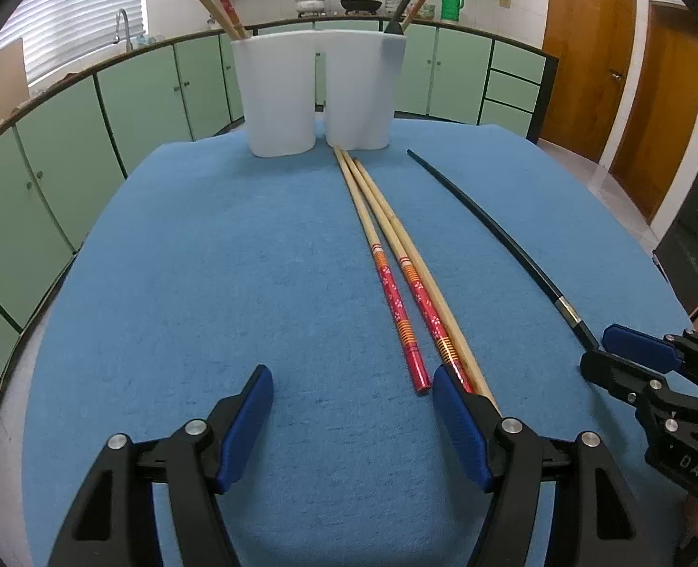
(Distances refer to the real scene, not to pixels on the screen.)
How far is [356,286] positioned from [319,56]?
20.1cm

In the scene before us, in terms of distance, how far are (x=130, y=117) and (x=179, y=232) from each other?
1383 millimetres

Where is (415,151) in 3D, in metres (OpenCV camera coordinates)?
(0.067, -0.136, 0.271)

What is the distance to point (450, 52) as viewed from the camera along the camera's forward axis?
4.395 feet

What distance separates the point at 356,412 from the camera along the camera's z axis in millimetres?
109

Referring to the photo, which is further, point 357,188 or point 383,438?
point 357,188

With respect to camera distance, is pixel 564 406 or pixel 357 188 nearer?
pixel 564 406

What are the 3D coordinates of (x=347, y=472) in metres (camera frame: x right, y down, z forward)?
(-0.001, 0.071, 0.093)

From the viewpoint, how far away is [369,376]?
12.0 centimetres

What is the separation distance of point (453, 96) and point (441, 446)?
2087 mm

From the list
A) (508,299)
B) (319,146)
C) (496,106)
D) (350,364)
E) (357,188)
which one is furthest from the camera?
(496,106)

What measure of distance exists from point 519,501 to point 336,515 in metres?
0.068

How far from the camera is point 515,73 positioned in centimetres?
128.6

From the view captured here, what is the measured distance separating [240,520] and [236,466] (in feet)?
0.128

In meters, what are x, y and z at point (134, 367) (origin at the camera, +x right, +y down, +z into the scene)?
(-0.111, 0.043, 0.116)

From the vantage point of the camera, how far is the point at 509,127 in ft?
5.214

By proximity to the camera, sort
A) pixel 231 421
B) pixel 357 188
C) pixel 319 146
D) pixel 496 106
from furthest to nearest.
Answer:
pixel 496 106 > pixel 319 146 > pixel 357 188 > pixel 231 421

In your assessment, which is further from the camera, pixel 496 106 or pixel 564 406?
pixel 496 106

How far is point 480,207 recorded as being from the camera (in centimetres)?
19.9

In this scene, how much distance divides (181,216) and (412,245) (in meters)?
0.173

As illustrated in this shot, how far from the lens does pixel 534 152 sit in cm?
32.0

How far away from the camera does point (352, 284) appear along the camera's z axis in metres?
0.153

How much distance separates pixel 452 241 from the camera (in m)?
0.178
